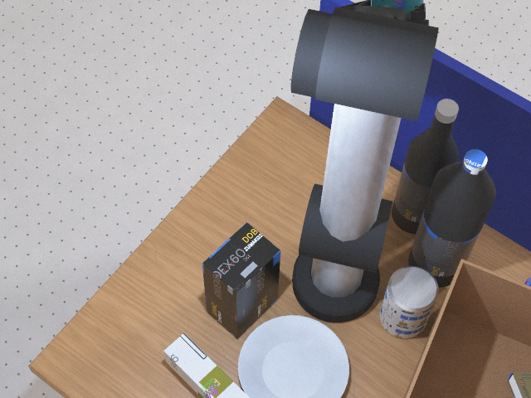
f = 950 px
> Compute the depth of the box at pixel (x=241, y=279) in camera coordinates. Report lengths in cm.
131
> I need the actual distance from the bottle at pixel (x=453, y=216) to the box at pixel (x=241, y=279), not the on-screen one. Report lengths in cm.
31
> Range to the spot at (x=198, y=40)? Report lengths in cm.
265
